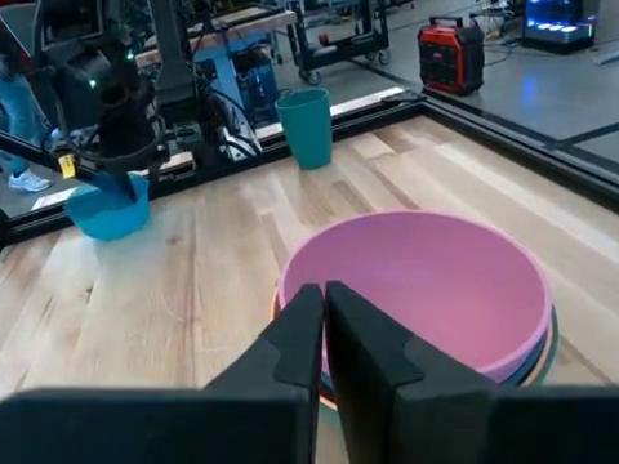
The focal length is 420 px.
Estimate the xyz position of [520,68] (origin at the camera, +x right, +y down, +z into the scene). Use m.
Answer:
(1.511, -1.173, 3.083)

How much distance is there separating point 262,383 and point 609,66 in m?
3.53

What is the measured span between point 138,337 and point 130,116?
9.54 inches

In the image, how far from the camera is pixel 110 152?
0.46m

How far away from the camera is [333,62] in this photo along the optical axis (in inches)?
141.42

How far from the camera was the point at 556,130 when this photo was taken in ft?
7.34

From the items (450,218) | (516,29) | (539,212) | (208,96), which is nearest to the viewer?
(450,218)

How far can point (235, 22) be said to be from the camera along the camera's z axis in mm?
2057

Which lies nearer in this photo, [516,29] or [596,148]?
[596,148]

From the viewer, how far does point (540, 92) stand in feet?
8.82

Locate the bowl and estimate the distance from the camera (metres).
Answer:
(108, 212), 0.558 metres

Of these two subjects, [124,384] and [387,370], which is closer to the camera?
[387,370]

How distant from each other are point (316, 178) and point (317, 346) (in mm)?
541

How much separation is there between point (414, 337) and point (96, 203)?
1.961 ft

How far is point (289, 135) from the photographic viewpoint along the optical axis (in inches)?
24.47

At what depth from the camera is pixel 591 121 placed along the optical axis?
224.3 cm

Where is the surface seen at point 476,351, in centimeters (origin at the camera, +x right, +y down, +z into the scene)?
(10.3, 7.4, 26.4)

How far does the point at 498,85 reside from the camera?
2.91 m
